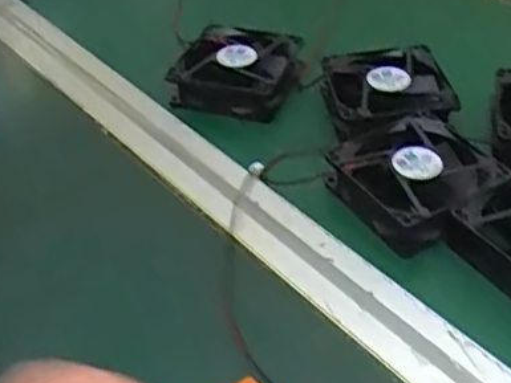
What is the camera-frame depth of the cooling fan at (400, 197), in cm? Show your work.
Edges: (358, 218), (455, 131)
True size across the line of sight ≈ 7.8 cm
Size in pixels = √((455 - 358)² + (218 - 131)²) = 130 px
Focal length ≈ 750 px
Distance = focal length · true size / size in pixels = 750 · 7.8 / 130 = 45.0 cm
